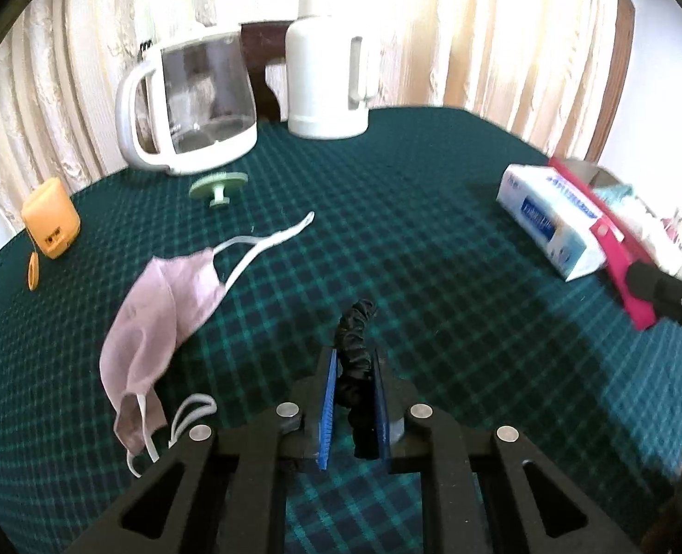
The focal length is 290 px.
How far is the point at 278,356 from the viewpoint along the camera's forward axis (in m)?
0.160

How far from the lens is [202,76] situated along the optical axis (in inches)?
9.65

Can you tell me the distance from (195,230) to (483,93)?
84.2 cm

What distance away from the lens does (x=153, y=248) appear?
0.223 metres

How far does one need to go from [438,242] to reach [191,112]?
1.041 ft

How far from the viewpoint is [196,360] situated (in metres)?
0.156

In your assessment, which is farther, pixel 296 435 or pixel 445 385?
pixel 445 385

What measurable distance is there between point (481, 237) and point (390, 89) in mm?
606

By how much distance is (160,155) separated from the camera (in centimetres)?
27.0

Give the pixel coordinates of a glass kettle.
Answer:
(190, 107)

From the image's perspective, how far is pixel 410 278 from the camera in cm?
20.1

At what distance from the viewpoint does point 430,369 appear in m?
0.155

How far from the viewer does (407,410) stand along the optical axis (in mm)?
77

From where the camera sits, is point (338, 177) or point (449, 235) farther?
point (338, 177)

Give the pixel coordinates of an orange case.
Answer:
[51,218]

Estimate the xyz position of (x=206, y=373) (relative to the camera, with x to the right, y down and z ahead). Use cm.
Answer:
(-8.1, 5.7, 15.0)

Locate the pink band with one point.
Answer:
(615, 265)

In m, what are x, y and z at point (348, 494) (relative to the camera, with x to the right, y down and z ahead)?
(0.003, 0.105, 0.109)

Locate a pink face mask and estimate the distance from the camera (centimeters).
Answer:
(153, 320), 14.2 centimeters

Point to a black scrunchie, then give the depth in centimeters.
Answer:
(354,334), 12.2 centimeters

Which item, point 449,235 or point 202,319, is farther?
point 449,235

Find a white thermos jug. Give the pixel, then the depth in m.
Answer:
(328, 70), 0.302 m

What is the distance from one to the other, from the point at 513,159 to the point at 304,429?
0.476 metres
